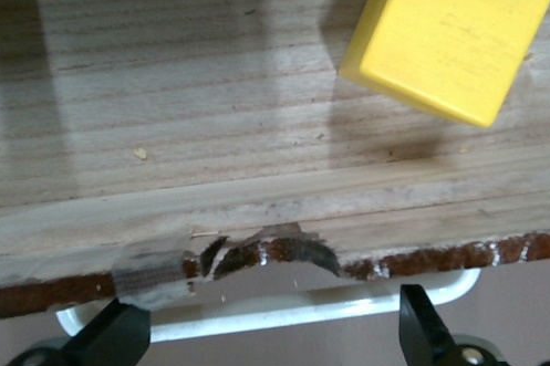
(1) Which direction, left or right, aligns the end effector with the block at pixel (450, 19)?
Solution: Easy: right.
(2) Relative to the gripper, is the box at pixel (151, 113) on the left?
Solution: Yes.
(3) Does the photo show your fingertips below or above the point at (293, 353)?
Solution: In the photo, the fingertips are above the point at (293, 353).
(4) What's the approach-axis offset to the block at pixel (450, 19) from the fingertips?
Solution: Around 1.4 centimetres forward.
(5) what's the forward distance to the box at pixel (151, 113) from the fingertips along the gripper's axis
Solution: 5.9 centimetres ahead.
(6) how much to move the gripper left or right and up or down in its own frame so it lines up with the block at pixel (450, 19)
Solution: Move the gripper 6.9 centimetres right and 11.1 centimetres up.
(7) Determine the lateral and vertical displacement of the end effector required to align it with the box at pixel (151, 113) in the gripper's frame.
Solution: The sideways and vertical offset from the gripper's axis to the box at pixel (151, 113) is 6.6 centimetres left and 7.3 centimetres up.
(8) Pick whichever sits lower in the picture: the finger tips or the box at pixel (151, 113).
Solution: In the picture, the finger tips appear lower than the box at pixel (151, 113).
